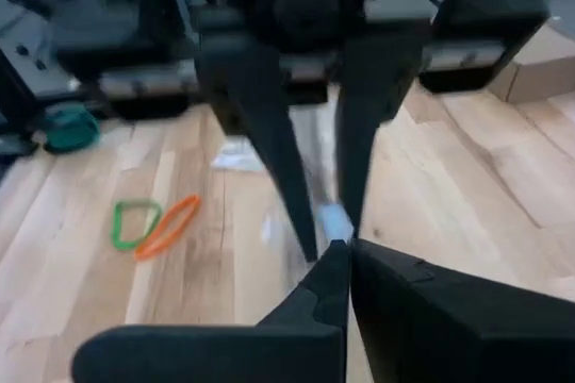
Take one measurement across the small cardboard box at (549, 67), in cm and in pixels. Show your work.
Physical size ≈ 10.1 cm
Endpoints: (519, 101), (574, 41)
Size in pixels = sqrt((574 - 519)^2 + (101 - 41)^2) = 81 px
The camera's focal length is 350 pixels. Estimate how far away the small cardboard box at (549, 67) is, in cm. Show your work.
Depth = focal length * physical size / size in pixels = 350 * 10.1 / 81 = 43.6 cm
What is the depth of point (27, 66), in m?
2.266
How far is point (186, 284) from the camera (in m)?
0.289
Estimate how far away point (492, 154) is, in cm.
37.1
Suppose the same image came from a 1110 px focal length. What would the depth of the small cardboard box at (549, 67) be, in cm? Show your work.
Depth = focal length * physical size / size in pixels = 1110 * 10.1 / 81 = 138.4 cm
